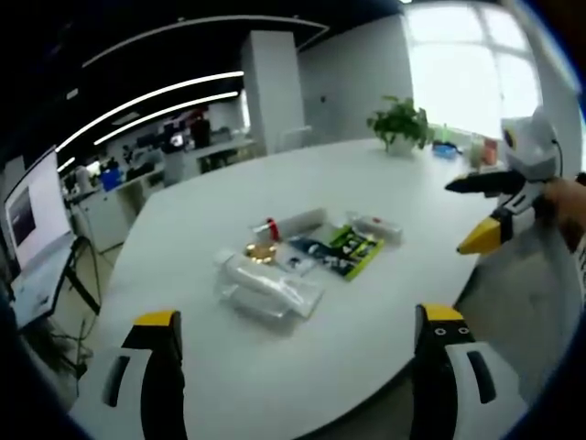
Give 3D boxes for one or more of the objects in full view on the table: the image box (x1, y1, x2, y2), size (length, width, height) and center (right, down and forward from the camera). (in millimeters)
- clear plastic packet: [216, 250, 323, 319], [173, 78, 31], [-53, 98, 267] mm

